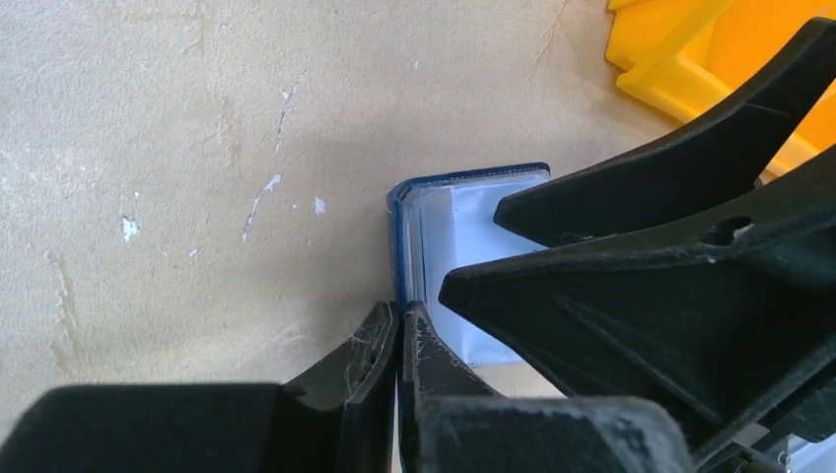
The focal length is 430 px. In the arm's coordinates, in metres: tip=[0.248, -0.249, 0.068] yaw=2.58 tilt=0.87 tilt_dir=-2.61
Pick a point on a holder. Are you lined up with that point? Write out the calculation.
Holder: at (454, 222)
Where the gripper would land if lowered straight down: (348, 284)
Offset right in the image ~ 0.049 m
Offset up in the image ~ 0.030 m
Image right, in the arm's axes = (cos(yaw), sin(yaw)) = (cos(2.58), sin(2.58)) = (-0.846, 0.533)
Image up, in the arm's axes = (-sin(yaw), cos(yaw)) = (-0.533, -0.846)
Move = offset right * image right + offset up * image up = 0.049 * (-0.846, 0.533) + 0.030 * (-0.533, -0.846) = (-0.057, 0.001) m
Target = tip + move = (0.248, -0.249) + (-0.057, 0.001) = (0.191, -0.248) m
Length of the move = sqrt((-0.057)**2 + 0.001**2) = 0.057 m
Lined up (within 0.02 m)? 0.057 >= 0.02, so no
